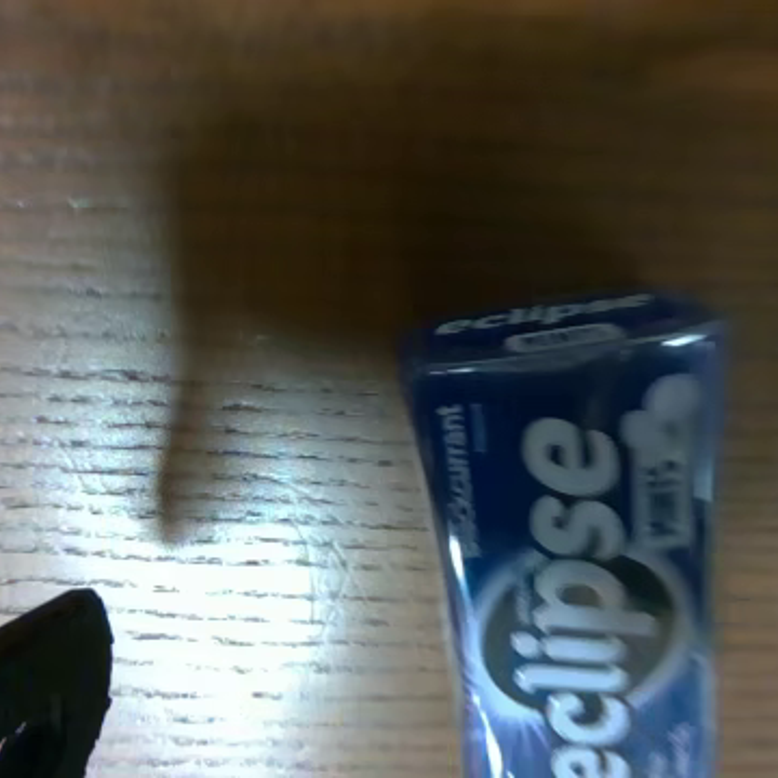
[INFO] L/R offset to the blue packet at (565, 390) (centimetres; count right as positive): 1.4
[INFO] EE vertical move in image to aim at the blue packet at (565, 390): up
